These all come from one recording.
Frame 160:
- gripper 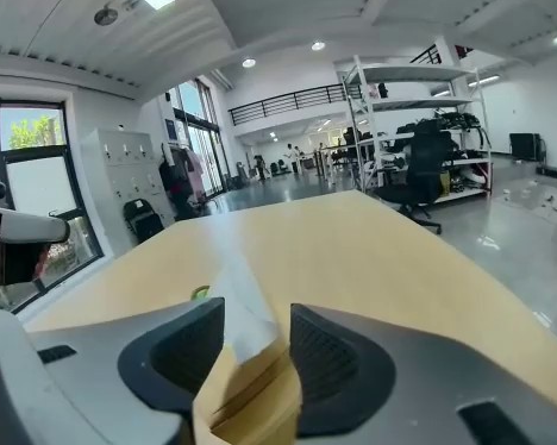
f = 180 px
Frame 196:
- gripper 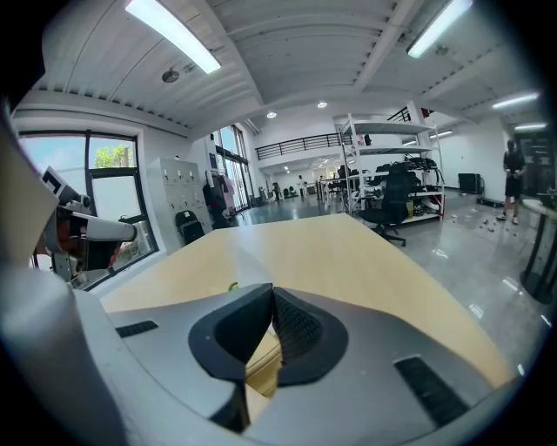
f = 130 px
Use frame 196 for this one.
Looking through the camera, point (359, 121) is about 1.5 m away.
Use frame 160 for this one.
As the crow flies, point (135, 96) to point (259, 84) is 4.1 m.
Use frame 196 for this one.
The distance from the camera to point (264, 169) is 4.9 m.
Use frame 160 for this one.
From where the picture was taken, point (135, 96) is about 2.0 m away.
